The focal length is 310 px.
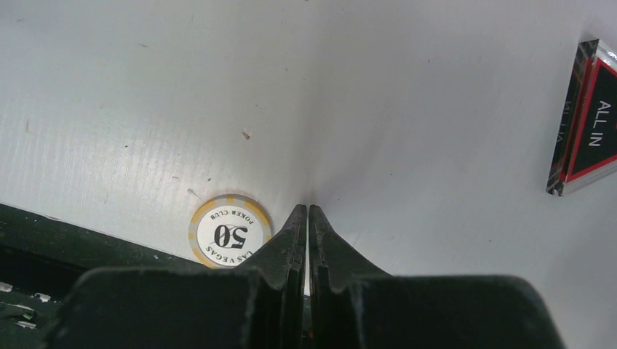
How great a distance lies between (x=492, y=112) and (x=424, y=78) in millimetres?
37

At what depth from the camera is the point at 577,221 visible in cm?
16.2

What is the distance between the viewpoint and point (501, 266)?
6.55 inches

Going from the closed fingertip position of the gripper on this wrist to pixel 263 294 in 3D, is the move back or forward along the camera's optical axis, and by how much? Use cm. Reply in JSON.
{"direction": "back", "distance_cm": 11.4}

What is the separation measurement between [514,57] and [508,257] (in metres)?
0.101

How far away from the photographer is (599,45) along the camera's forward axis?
13.6 centimetres

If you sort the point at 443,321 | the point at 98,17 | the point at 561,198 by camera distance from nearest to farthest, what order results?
the point at 443,321 < the point at 98,17 < the point at 561,198

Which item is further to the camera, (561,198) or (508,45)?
(561,198)

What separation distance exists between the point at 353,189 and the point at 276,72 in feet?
0.212

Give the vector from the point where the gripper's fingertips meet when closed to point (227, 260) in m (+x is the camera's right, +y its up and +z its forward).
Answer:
(-0.040, -0.026, 0.006)

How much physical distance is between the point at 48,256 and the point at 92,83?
10.5cm

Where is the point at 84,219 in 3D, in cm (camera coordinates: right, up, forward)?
(-10.8, -2.2, 14.8)

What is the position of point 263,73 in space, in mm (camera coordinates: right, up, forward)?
(-21, 44, 136)

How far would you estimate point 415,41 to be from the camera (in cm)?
13.6

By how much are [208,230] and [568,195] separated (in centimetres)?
18.1

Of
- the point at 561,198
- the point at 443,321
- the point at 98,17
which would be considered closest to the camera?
the point at 443,321

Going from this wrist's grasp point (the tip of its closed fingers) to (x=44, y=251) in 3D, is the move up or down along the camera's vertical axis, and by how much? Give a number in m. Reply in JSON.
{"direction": "down", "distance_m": 0.025}

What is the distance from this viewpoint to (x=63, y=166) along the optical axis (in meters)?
0.142

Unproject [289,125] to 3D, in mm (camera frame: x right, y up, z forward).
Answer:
(-10, 22, 142)

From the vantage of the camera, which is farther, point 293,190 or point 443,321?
point 293,190

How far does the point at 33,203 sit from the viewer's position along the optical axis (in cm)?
14.5

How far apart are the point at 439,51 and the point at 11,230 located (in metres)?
0.234

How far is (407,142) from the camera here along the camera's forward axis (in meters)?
0.147

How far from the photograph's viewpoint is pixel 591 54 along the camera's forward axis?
0.136 m

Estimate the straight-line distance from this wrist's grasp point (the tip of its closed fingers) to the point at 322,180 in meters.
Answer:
0.016

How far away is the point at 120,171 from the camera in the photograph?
0.144 m
